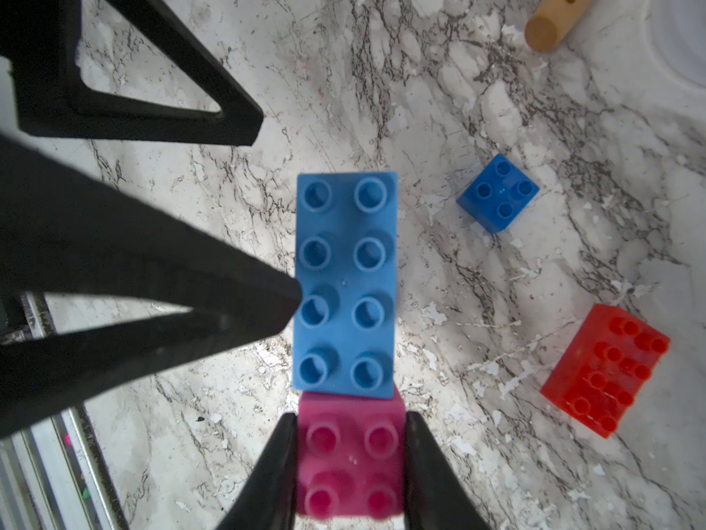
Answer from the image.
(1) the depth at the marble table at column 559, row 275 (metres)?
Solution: 0.194 m
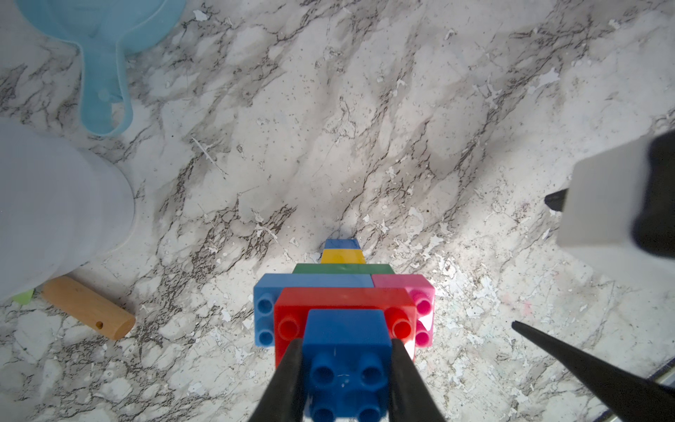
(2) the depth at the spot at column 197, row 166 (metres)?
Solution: 0.227 m
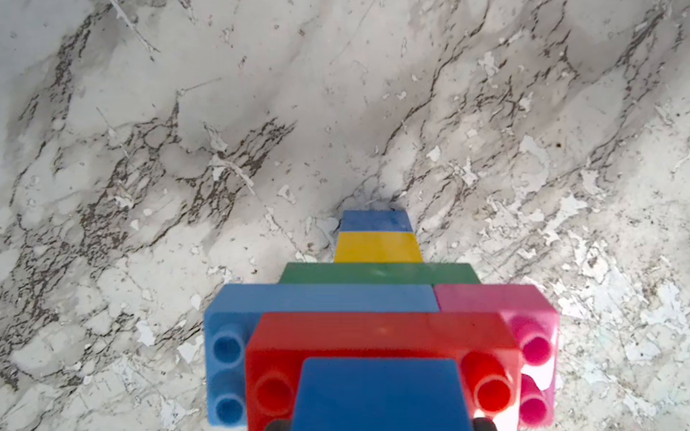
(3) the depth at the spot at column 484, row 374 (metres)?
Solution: 0.097 m
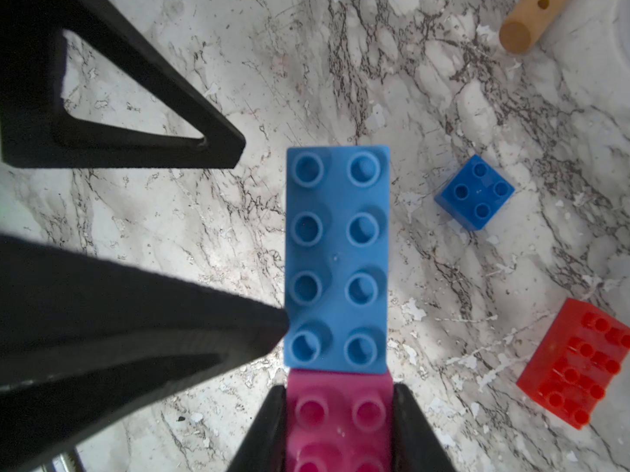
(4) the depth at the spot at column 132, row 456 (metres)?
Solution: 0.225 m
